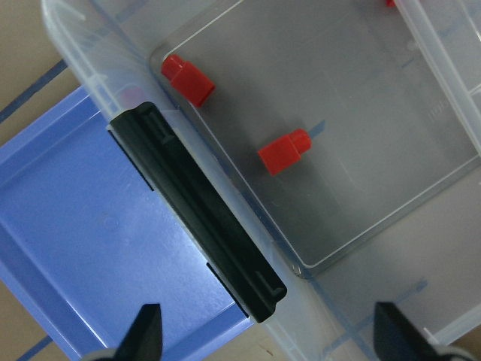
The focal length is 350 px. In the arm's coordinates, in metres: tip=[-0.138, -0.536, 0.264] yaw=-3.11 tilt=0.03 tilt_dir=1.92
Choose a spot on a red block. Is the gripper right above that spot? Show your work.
Red block: at (188, 79)
Where the gripper would land: (250, 199)
Gap right in the picture: about -0.066 m
Gap up in the picture: about 0.137 m
Picture right, in the arm's axes = (cos(yaw), sin(yaw)) = (cos(-3.11), sin(-3.11)) = (-1.000, -0.032)
Picture up, in the arm's axes = (-sin(yaw), cos(yaw)) = (0.032, -1.000)
Move = gap right * picture right + gap up * picture up = -0.066 * (-1.000, -0.032) + 0.137 * (0.032, -1.000) = (0.070, -0.135) m
Target = tip + move = (-0.138, -0.536) + (0.070, -0.135) = (-0.068, -0.671) m
Distance to move = sqrt(0.070^2 + (-0.135)^2) = 0.152 m
Lined up (within 0.02 m)? 0.152 >= 0.02, so no
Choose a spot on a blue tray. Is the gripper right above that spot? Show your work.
Blue tray: at (94, 247)
Where the gripper would land: (250, 199)
Gap right in the picture: about -0.192 m
Gap up in the picture: about -0.056 m
Picture right, in the arm's axes = (cos(yaw), sin(yaw)) = (cos(-3.11), sin(-3.11)) = (-1.000, -0.032)
Picture up, in the arm's axes = (-sin(yaw), cos(yaw)) = (0.032, -1.000)
Move = gap right * picture right + gap up * picture up = -0.192 * (-1.000, -0.032) + (-0.056) * (0.032, -1.000) = (0.190, 0.062) m
Target = tip + move = (-0.138, -0.536) + (0.190, 0.062) = (0.052, -0.474) m
Distance to move = sqrt(0.190^2 + 0.062^2) = 0.200 m
Lined up (within 0.02 m)? 0.200 >= 0.02, so no
